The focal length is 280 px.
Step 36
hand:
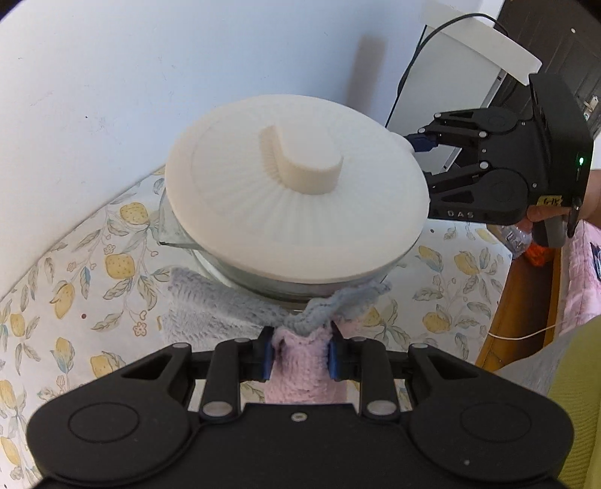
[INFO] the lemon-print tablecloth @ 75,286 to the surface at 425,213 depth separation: 11.4 cm
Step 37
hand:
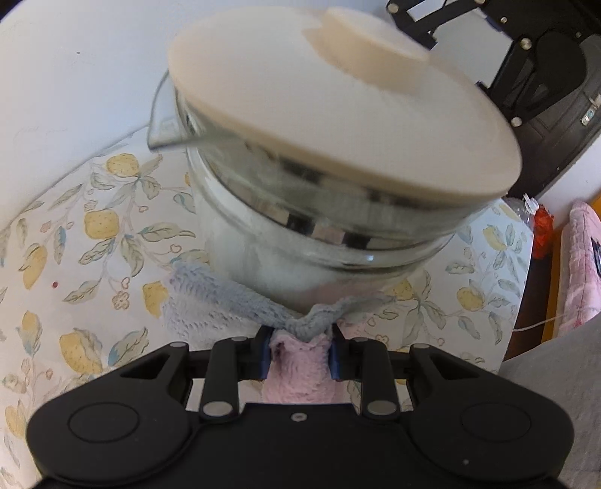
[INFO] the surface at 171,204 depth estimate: 24.9 cm
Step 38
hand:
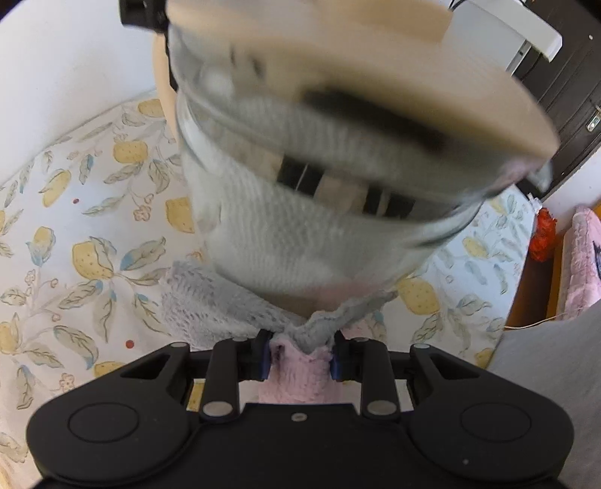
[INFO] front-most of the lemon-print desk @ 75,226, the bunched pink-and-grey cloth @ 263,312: The bunched pink-and-grey cloth
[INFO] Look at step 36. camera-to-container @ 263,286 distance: 12.8 cm
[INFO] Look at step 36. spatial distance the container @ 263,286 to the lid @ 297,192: 5.1 cm
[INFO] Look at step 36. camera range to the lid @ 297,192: 14.2 cm
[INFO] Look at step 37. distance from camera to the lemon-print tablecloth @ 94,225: 22.1 cm
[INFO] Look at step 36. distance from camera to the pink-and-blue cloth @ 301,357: 11.7 cm
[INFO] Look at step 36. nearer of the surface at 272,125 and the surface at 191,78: The surface at 272,125
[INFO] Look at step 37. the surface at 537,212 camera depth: 115.9 cm
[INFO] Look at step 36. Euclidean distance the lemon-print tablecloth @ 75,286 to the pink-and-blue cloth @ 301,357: 31.3 cm
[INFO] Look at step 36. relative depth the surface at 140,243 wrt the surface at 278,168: 16.0 cm
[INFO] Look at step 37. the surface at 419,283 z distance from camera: 26.0 cm
